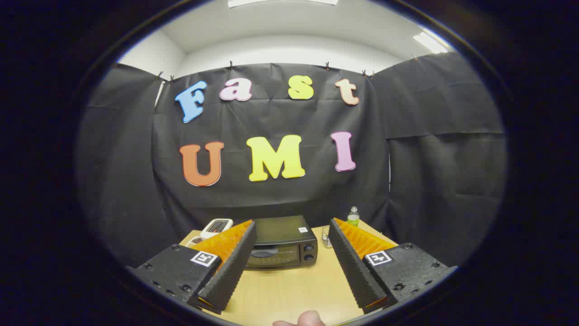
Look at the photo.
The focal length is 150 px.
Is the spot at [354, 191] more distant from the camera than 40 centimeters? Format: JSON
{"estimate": true}
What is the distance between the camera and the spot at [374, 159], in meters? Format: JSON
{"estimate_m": 0.99}
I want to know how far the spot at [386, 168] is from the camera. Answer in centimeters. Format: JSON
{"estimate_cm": 99}
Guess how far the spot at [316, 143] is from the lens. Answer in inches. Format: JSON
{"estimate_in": 37}
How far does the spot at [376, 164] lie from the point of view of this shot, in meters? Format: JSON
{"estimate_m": 0.99}
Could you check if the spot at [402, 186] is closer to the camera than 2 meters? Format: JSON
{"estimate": true}
